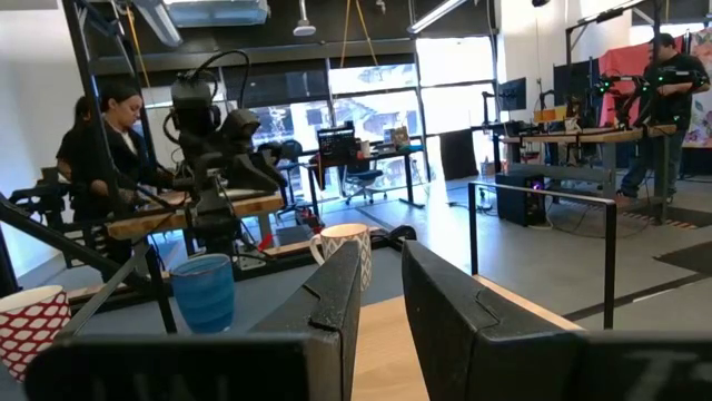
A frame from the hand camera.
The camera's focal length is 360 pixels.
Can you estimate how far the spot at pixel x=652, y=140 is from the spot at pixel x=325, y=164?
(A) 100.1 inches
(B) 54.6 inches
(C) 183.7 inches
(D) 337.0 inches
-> A
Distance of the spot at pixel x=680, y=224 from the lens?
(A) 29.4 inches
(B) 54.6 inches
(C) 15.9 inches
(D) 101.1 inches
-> D
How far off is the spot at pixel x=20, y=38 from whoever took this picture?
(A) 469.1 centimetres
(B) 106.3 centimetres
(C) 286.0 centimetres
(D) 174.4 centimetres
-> C
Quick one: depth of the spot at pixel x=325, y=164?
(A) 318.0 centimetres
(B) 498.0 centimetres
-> A
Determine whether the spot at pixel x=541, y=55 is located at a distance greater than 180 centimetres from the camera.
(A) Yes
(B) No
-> A
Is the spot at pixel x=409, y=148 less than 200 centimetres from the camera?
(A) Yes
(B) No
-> B
